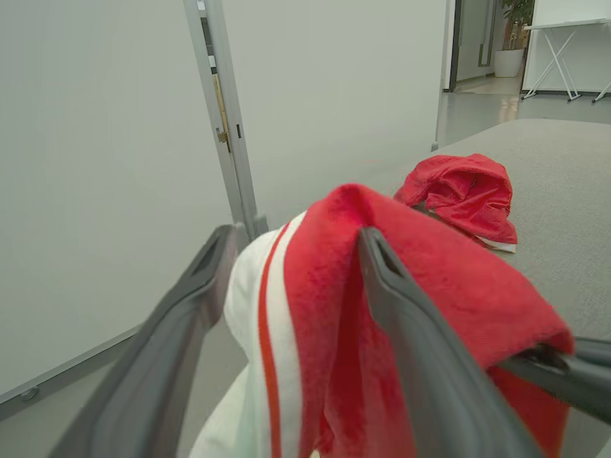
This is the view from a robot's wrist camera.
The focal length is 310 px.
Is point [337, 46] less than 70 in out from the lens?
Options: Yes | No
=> Yes
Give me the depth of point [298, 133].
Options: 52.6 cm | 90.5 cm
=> 90.5 cm
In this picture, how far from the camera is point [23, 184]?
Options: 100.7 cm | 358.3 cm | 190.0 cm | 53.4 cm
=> 53.4 cm
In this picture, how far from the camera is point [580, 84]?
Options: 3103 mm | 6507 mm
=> 3103 mm
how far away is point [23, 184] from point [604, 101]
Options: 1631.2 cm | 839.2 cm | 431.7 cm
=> 431.7 cm
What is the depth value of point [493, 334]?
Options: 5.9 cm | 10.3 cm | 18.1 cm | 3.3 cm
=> 10.3 cm
